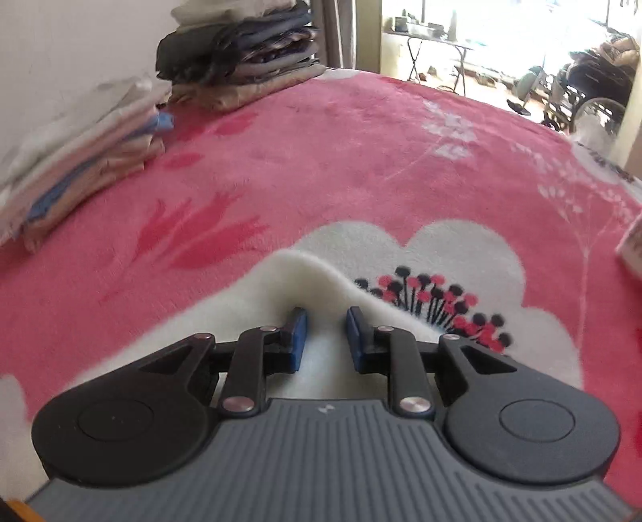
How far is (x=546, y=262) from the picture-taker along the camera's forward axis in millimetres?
212

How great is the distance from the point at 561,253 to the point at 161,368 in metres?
0.307

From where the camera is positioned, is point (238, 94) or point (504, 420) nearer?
point (504, 420)

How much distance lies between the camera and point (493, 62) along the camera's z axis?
204.2 cm

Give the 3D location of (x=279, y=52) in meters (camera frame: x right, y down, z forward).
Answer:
(-0.090, -0.379, 0.453)

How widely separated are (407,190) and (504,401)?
10.00 inches

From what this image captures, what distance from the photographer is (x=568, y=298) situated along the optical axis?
7.25 inches

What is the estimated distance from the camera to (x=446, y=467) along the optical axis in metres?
0.039

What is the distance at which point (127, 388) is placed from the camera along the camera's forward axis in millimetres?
55

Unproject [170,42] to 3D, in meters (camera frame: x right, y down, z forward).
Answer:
(-0.296, -0.404, 0.393)

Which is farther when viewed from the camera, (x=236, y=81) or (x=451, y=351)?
(x=236, y=81)

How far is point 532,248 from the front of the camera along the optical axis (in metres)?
0.224

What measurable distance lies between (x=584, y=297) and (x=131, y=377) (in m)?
0.297

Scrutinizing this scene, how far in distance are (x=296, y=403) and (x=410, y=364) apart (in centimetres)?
3.3

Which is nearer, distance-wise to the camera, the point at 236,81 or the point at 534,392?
the point at 534,392

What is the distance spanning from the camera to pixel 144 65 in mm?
911

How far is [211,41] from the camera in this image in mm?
361

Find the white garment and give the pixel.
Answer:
(249, 305)
